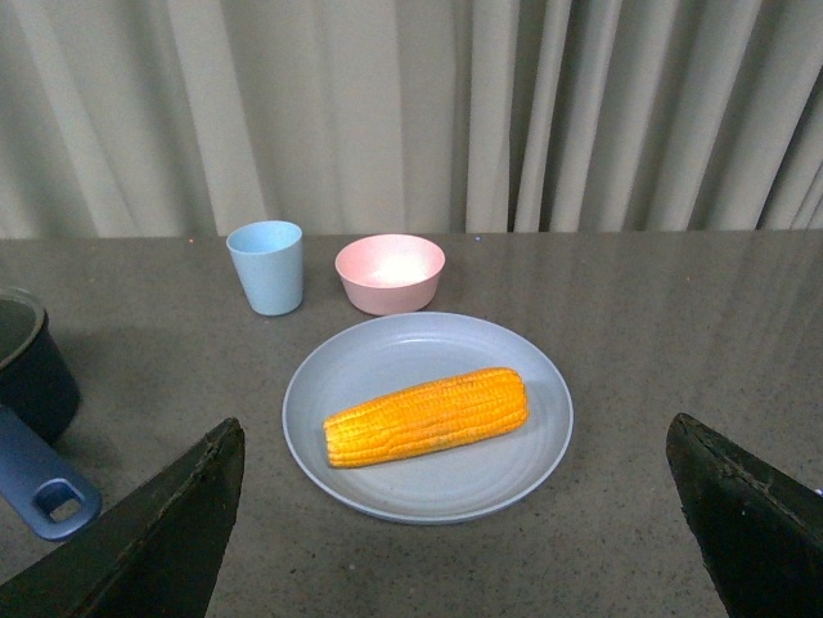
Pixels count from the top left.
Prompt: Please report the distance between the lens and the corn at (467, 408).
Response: Estimated at 371 mm.

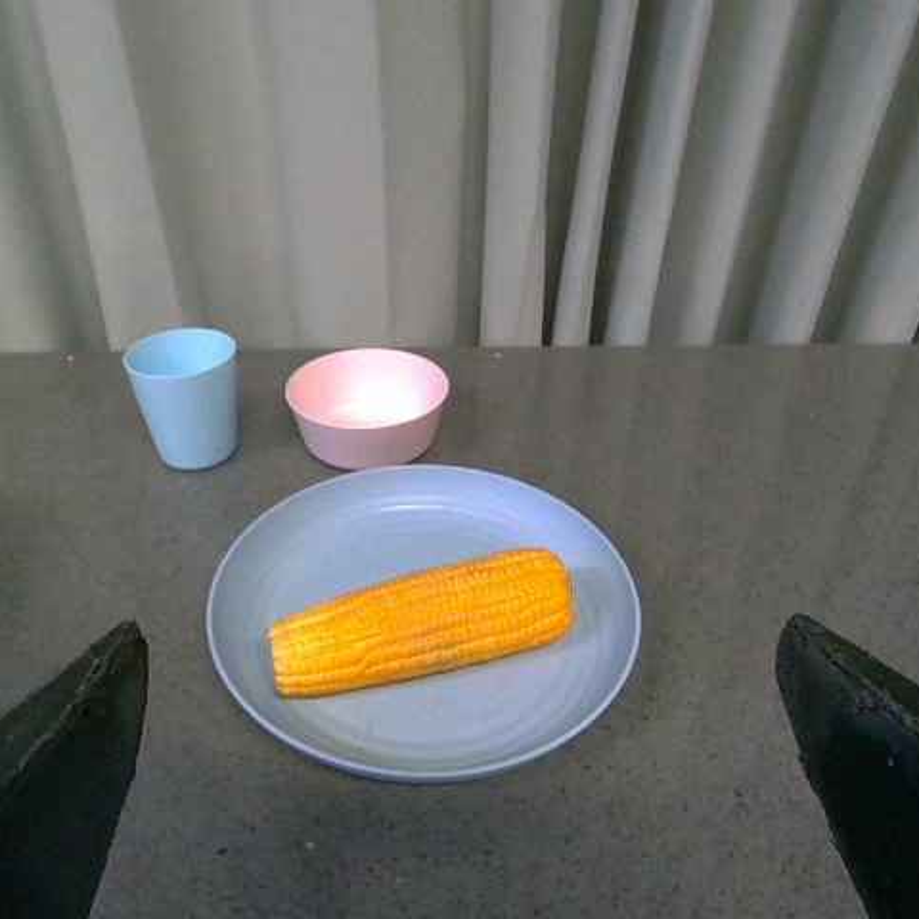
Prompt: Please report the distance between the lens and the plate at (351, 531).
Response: Estimated at 476 mm.

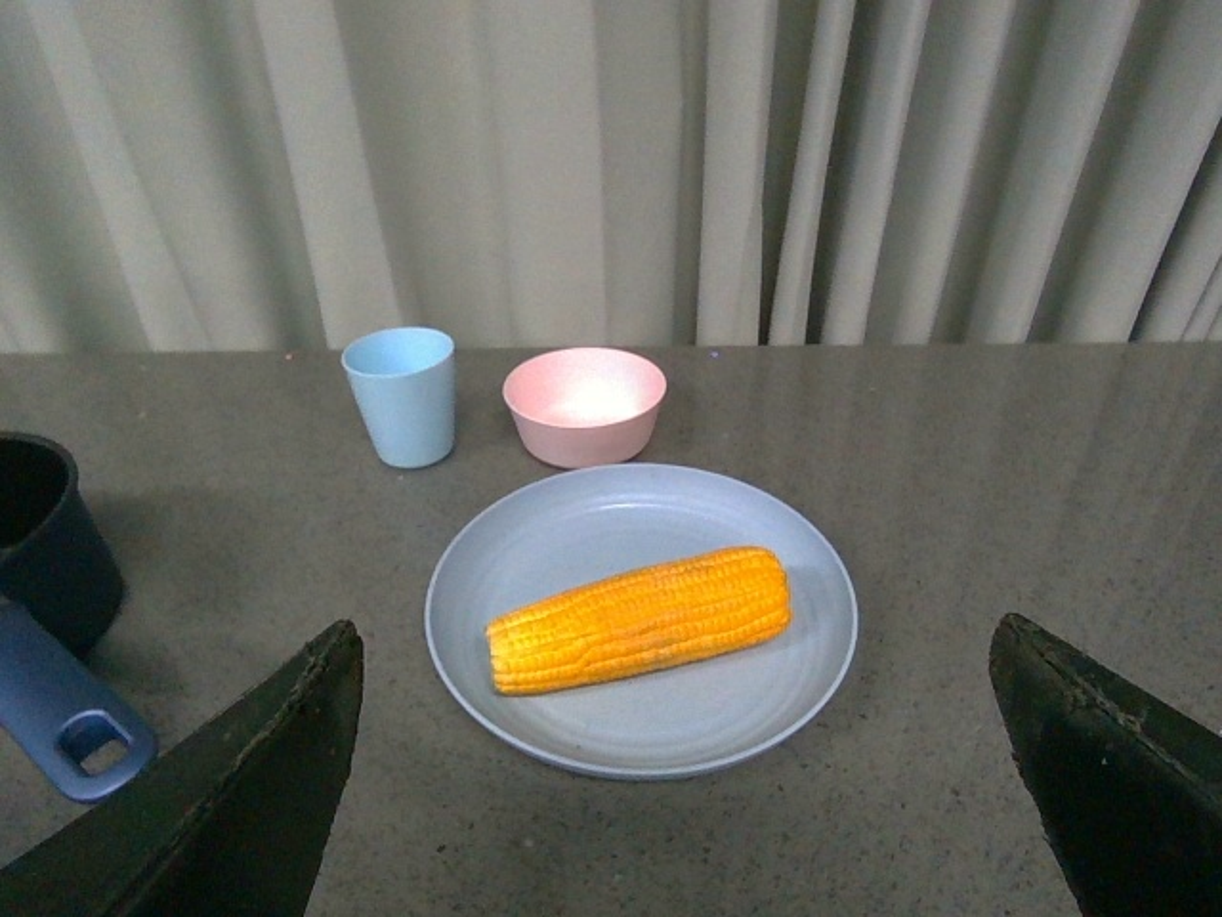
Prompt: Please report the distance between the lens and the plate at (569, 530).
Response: Estimated at 475 mm.

